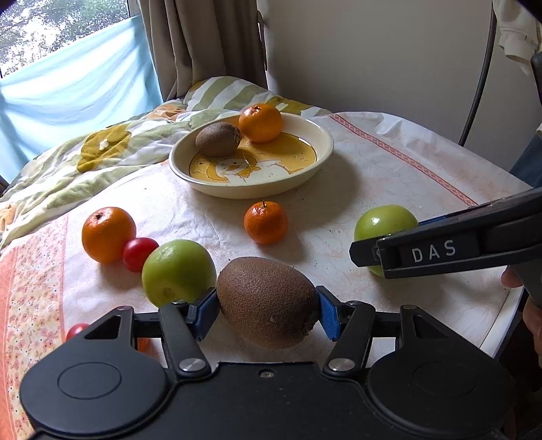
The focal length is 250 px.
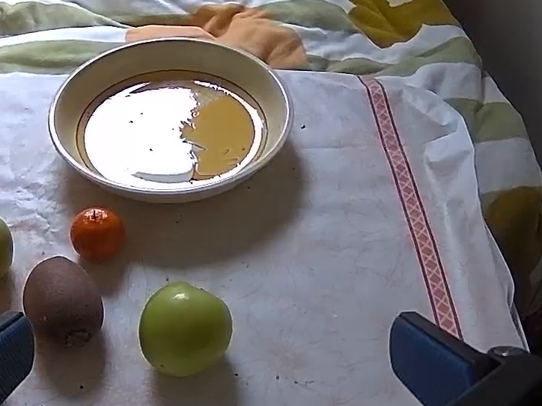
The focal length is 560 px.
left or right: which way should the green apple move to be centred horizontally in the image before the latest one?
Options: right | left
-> left
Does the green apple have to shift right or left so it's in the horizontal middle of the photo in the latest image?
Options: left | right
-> right
